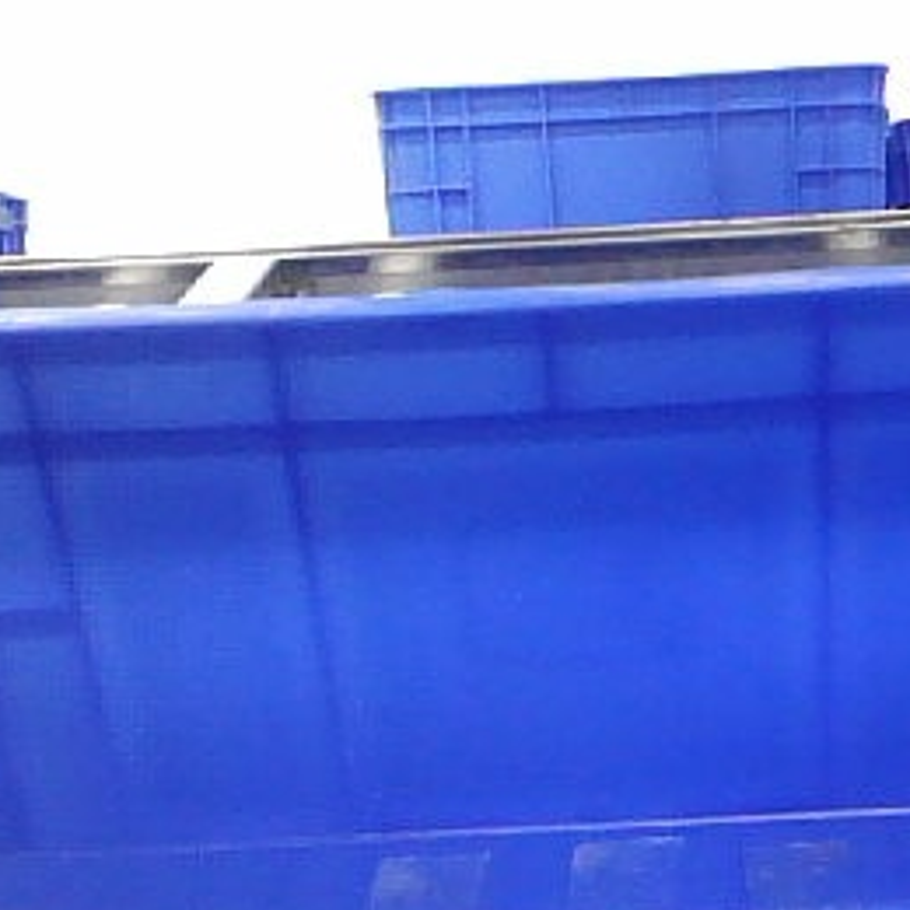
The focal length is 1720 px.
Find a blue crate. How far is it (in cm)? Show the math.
Position in the image: (736, 145)
Endpoints: (385, 164), (885, 137)
Apparent size = sqrt((885 - 385)^2 + (164 - 137)^2) = 501 px
Actual size ≈ 43.1 cm
Distance from the camera = focal length * actual size / apparent size = 1720 * 43.1 / 501 = 148.0 cm
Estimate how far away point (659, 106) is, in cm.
148.1
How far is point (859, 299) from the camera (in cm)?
43.4
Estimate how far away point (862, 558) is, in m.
0.46
